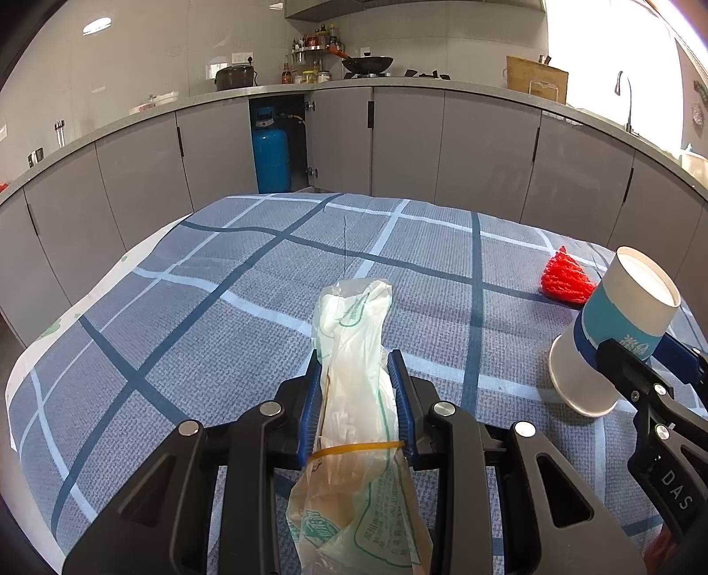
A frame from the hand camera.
[request] The grey kitchen counter seen at column 398, row 84 to pixel column 505, row 408, how far, in cm? Leave out the unit.
[reply] 136.9
[request] Distance between the blue checked cloth seen at column 221, row 309 and pixel column 400, row 277 please
I need it in cm. Leave out the unit.
[reply] 15.7
[request] The blue gas cylinder seen at column 271, row 159 — depth, in cm? Leave out the unit.
[reply] 145.4
[request] So how far is pixel column 391, row 388 from the blue gas cylinder seen at column 271, row 159, in cm? Leave out the unit.
[reply] 167.2
[request] Give me the range from the camera to pixel column 248, row 295. I need it in cm. Leave out the unit.
[reply] 21.9
[request] Is pixel column 400, row 277 less than 40 cm out from the lens?
[reply] Yep.
[request] What's the depth to the blue checked cloth seen at column 221, row 309, in cm? Leave out the unit.
[reply] 20.5
[request] How far does the grey kitchen counter seen at column 398, row 84 lie from the point of view of this shot, in cm? Leave out the unit.
[reply] 101.0
